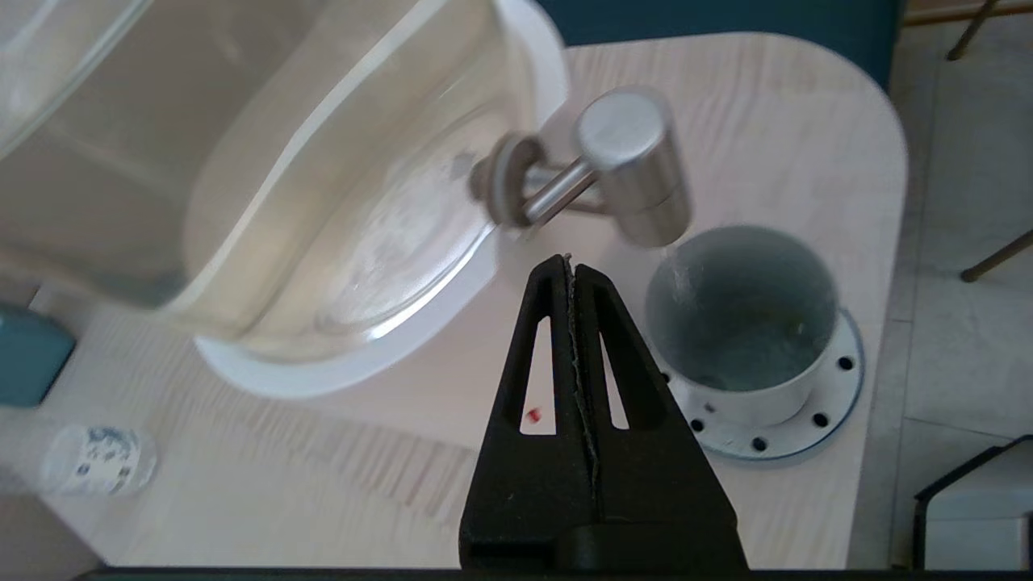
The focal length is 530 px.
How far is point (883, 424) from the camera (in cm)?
88.8
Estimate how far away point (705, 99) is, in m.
0.450
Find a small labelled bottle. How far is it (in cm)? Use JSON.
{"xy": [62, 458], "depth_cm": 51.9}
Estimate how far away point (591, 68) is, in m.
0.527
